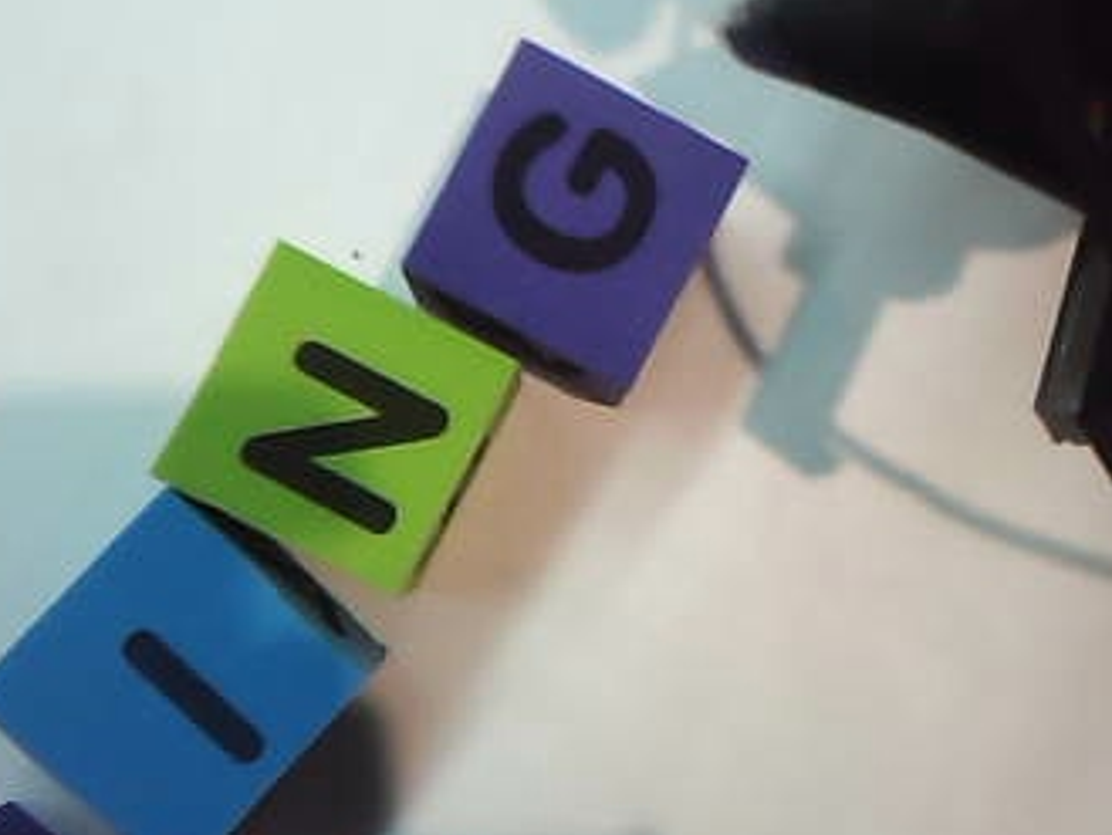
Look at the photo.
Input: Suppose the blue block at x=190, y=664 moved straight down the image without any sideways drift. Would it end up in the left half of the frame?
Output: Yes
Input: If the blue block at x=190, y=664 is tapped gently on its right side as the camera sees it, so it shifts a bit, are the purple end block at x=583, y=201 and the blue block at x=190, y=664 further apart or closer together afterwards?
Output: Further apart
